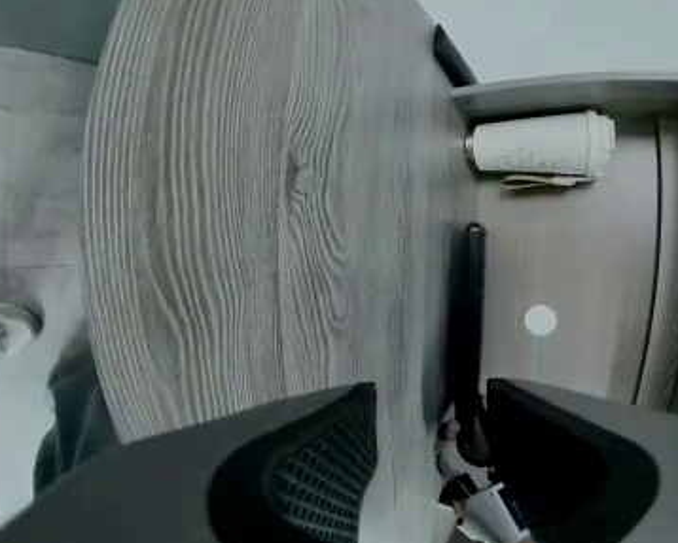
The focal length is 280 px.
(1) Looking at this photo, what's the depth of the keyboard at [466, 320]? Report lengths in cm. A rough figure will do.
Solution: 36 cm
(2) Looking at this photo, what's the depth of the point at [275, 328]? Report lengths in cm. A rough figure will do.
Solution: 16 cm
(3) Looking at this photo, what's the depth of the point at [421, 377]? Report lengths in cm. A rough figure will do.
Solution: 31 cm
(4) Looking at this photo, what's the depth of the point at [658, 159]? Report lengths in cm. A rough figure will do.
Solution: 21 cm
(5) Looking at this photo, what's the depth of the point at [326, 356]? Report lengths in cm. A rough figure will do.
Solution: 19 cm
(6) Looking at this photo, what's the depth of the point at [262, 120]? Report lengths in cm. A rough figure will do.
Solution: 14 cm
